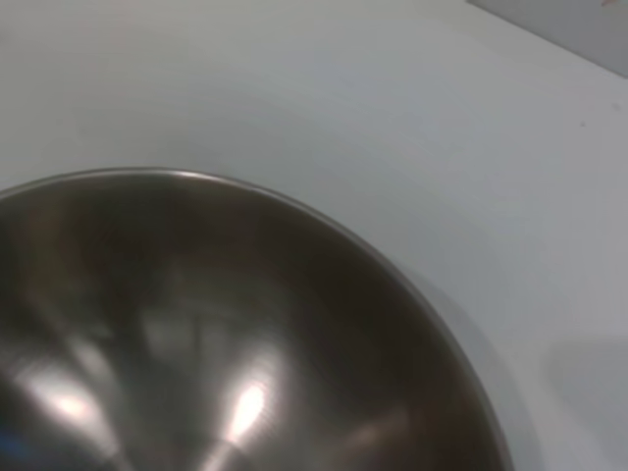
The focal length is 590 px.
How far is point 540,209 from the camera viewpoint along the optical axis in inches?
11.41

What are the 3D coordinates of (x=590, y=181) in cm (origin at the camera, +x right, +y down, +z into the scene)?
(13.4, -2.8, 29.8)

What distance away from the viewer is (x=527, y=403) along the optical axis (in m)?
0.25

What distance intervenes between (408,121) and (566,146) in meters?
0.08

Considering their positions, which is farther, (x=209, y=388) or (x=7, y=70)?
(x=7, y=70)

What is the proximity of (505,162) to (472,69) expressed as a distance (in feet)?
0.20

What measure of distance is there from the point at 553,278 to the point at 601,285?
2.2cm

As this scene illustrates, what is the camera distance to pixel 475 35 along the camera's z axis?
0.34 meters

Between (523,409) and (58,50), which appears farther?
(58,50)

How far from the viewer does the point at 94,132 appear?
30.5 centimetres

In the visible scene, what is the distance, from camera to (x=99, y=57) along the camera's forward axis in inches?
12.79

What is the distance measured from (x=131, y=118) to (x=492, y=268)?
195 millimetres

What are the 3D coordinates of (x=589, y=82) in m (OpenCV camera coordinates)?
(0.145, -0.083, 0.324)

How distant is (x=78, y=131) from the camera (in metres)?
0.30

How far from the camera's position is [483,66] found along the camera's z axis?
12.88 inches

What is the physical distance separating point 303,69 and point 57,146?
0.437ft

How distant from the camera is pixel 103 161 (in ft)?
0.97

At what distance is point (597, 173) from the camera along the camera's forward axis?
0.986ft

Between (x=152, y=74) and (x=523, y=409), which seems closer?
(x=523, y=409)

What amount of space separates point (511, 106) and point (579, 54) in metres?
0.06

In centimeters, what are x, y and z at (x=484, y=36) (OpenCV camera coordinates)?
(9.2, -11.3, 33.7)
